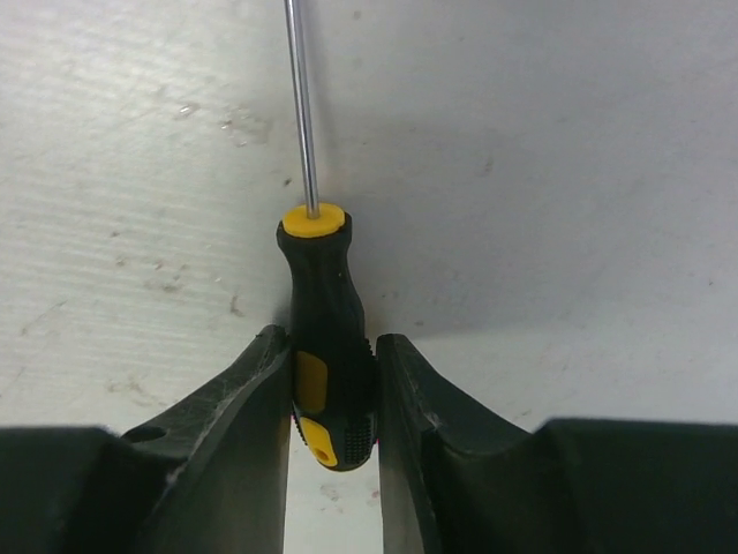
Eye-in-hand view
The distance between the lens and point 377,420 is 0.140 m.
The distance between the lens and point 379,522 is 0.233 m.
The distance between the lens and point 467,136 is 0.115 m.
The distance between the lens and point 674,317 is 0.157 m.
